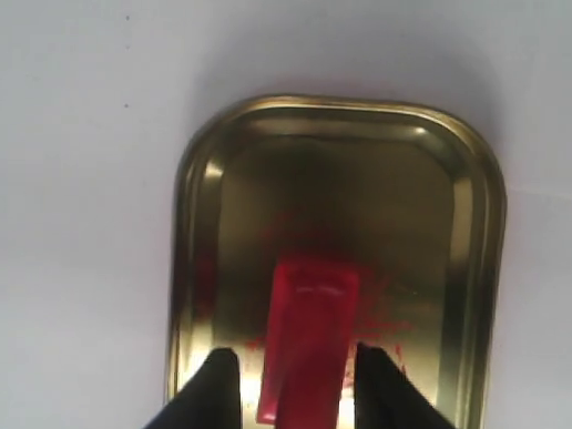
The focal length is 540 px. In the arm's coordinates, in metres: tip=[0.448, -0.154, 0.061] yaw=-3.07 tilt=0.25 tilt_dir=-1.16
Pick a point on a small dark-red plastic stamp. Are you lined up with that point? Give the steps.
Small dark-red plastic stamp: at (309, 333)
Spot straight below the gripper: (297, 386)
Error right in the picture ≈ 0.003 m
Error up in the picture ≈ 0.010 m
Picture right, in the arm's axes = (cos(yaw), sin(yaw)) = (cos(-3.07), sin(-3.07)) = (-0.997, -0.072)
Picture up, in the arm's axes = (-sin(yaw), cos(yaw)) = (0.072, -0.997)
Move = error right * picture right + error up * picture up = 0.003 * (-0.997, -0.072) + 0.010 * (0.072, -0.997) = (-0.002, -0.010) m
New position = tip + move = (0.448, -0.154) + (-0.002, -0.010) = (0.446, -0.164) m
Length of the move = sqrt((-0.002)^2 + (-0.010)^2) = 0.010 m
Lined up (within 0.02 m)? 0.010 < 0.02, so yes
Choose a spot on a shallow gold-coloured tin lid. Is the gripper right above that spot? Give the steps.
Shallow gold-coloured tin lid: at (484, 221)
Spot straight below the gripper: (297, 386)
Error right in the picture ≈ 0.050 m
Error up in the picture ≈ 0.034 m
Picture right, in the arm's axes = (cos(yaw), sin(yaw)) = (cos(-3.07), sin(-3.07)) = (-0.997, -0.072)
Picture up, in the arm's axes = (-sin(yaw), cos(yaw)) = (0.072, -0.997)
Move = error right * picture right + error up * picture up = 0.050 * (-0.997, -0.072) + 0.034 * (0.072, -0.997) = (-0.047, -0.037) m
New position = tip + move = (0.448, -0.154) + (-0.047, -0.037) = (0.401, -0.191) m
Length of the move = sqrt((-0.047)^2 + (-0.037)^2) = 0.060 m
Lined up (within 0.02 m)? 0.060 >= 0.02, so no
